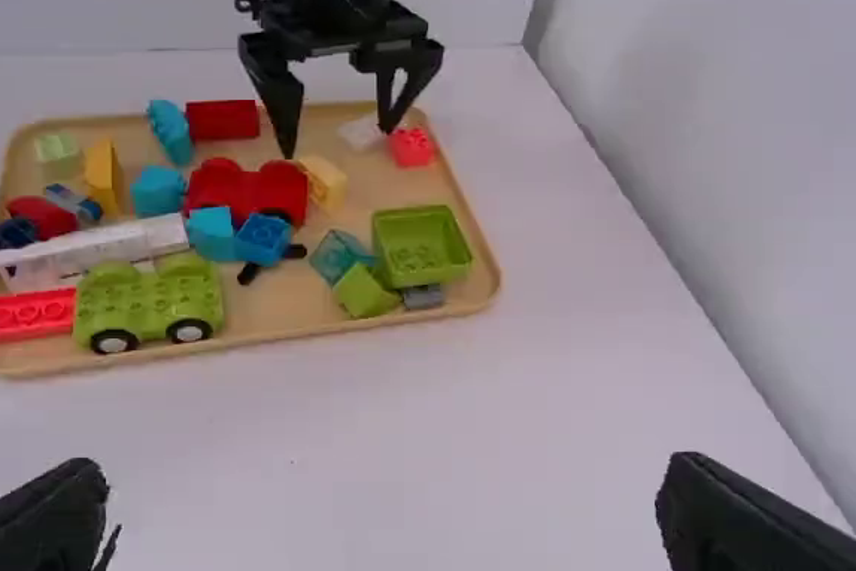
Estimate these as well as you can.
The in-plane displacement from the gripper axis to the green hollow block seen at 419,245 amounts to 26 millimeters to the right and 101 millimeters down.
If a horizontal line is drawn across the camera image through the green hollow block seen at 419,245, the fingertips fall below it.
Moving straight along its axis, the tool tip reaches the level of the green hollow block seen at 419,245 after 339 millimeters.
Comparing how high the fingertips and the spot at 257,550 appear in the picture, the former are higher.
